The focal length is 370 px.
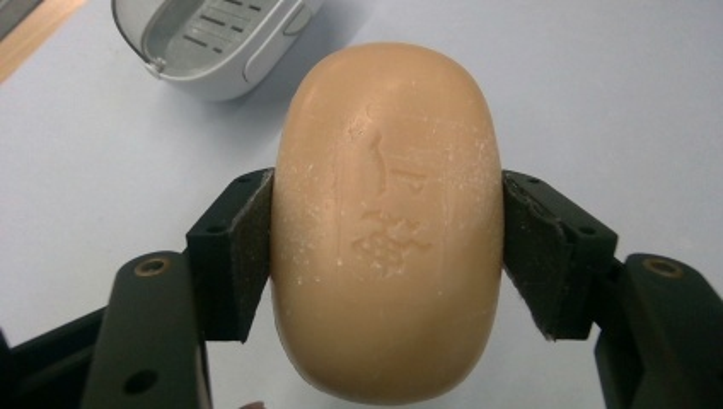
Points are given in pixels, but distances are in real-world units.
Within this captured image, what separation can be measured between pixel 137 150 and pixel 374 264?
222 mm

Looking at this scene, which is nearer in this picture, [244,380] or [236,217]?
[236,217]

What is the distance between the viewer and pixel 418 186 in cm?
7.9

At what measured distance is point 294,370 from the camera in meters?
0.192

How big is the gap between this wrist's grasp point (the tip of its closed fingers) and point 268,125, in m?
0.145

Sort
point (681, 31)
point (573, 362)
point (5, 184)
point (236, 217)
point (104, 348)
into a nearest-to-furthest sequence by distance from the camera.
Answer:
point (104, 348) → point (236, 217) → point (573, 362) → point (681, 31) → point (5, 184)

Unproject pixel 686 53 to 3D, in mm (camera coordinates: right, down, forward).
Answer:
(188, -87, 213)

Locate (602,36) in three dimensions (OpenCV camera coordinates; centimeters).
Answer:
(14.5, -10.1, 22.0)

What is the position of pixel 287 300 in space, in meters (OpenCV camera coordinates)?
(-0.017, 0.021, 0.083)

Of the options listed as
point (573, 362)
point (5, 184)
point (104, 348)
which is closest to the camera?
point (104, 348)

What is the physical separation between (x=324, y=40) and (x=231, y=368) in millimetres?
205

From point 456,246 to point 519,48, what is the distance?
19.4 cm

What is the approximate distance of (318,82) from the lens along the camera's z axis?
0.293 feet

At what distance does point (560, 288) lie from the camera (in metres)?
0.073

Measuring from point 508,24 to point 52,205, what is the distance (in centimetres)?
30.9

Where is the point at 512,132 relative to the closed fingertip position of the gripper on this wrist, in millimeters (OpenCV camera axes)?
(82, -37, 104)

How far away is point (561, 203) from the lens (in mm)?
82

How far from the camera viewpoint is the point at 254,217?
8.1 centimetres

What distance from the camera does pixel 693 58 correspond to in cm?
21.1

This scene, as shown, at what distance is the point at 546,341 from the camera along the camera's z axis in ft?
0.602

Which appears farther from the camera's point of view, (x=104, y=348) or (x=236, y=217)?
(x=236, y=217)

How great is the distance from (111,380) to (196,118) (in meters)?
0.220

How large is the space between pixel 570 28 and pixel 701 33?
72 millimetres

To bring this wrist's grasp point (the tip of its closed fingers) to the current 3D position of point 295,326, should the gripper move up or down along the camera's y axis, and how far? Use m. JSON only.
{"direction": "down", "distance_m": 0.031}

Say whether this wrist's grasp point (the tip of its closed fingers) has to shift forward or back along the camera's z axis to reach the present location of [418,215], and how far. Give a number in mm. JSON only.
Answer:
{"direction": "back", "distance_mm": 30}

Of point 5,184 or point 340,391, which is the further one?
point 5,184

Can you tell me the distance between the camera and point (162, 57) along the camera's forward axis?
0.704 feet
